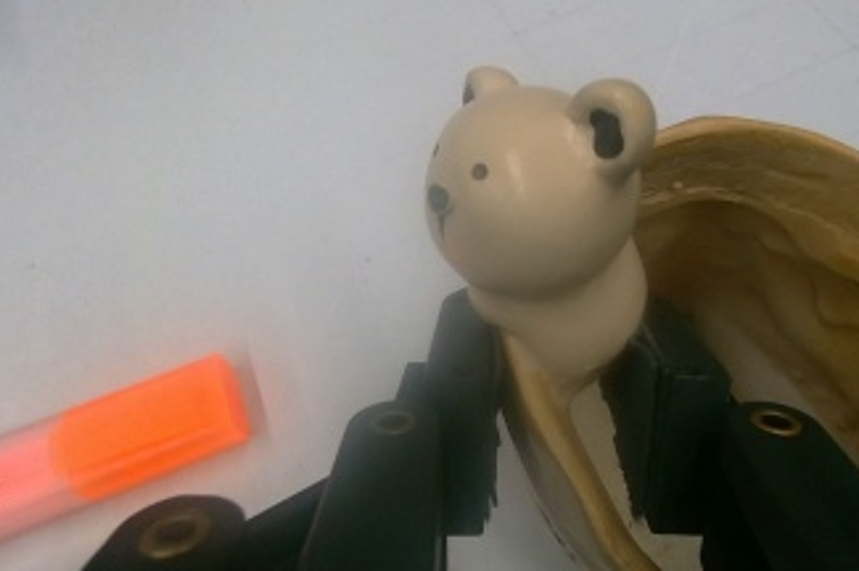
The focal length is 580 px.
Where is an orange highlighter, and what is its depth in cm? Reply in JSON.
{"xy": [128, 437], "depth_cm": 13.8}
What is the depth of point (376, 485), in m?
0.06
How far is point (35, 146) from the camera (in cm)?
18.9
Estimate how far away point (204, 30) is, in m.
0.21
